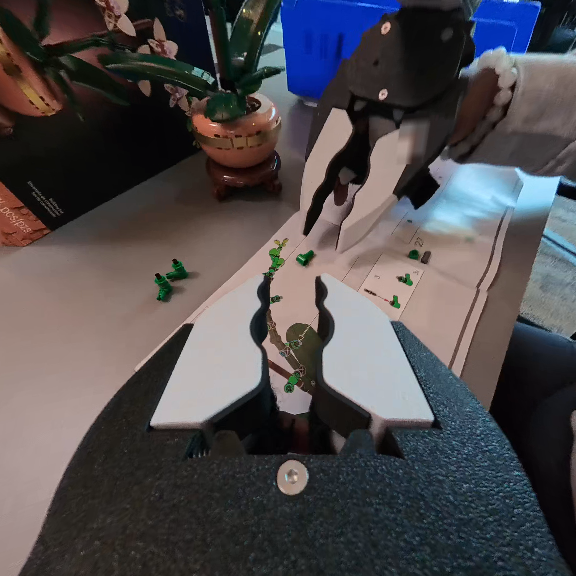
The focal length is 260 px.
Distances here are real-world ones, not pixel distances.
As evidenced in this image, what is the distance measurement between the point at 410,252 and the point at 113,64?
0.898 feet

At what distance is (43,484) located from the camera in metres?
0.137

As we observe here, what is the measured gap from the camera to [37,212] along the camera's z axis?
0.238m

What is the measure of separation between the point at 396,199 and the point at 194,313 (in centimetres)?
16.4

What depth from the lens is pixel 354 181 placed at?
246mm

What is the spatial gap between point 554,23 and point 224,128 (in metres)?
2.068

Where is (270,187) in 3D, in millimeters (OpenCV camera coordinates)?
(-18, -104, 273)

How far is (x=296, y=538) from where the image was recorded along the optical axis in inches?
1.63

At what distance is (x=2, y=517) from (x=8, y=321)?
12.8cm

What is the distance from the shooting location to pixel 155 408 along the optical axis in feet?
0.218

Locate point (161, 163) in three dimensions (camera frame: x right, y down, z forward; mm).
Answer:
(-144, -142, 306)

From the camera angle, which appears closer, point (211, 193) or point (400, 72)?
point (400, 72)

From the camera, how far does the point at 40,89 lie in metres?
0.204

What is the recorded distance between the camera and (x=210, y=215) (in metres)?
0.265

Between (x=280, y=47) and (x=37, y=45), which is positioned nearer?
(x=37, y=45)

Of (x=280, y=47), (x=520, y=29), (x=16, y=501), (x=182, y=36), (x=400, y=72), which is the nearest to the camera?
(x=16, y=501)

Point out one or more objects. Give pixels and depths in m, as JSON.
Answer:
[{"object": "booklet", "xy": [420, 303], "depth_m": 0.197}, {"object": "brick-built flower pot", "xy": [237, 131], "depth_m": 0.223}, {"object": "blue bin", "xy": [318, 39], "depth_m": 0.344}, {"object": "dark box", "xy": [47, 117], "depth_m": 0.214}]

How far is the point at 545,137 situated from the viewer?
0.194 meters
